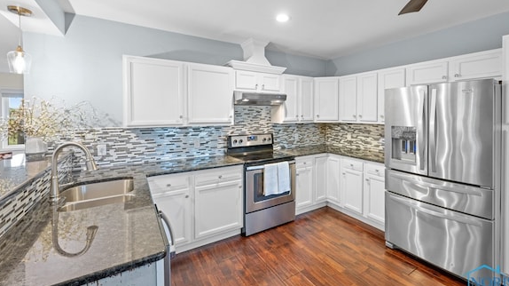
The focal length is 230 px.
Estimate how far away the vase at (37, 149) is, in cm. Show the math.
Opposite edges: (36, 137), (36, 160)
True size ≈ 20.1 cm
Apparent size = 160 - 137 = 23 px
Distance = focal length · true size / apparent size = 230 · 20.1 / 23 = 201.0 cm
